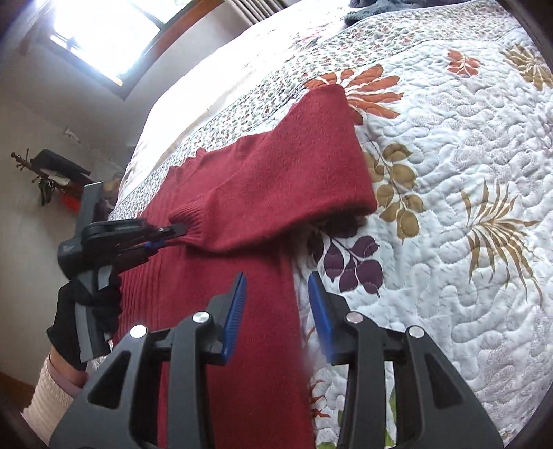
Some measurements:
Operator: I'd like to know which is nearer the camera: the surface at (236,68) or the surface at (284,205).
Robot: When the surface at (236,68) and the surface at (284,205) are compared by distance to the camera, the closer is the surface at (284,205).
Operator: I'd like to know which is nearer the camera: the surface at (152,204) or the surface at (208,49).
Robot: When the surface at (152,204) and the surface at (208,49) are compared by distance to the camera, the closer is the surface at (152,204).
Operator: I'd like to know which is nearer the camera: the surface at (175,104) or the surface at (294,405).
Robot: When the surface at (175,104) and the surface at (294,405) are compared by distance to the camera, the closer is the surface at (294,405).
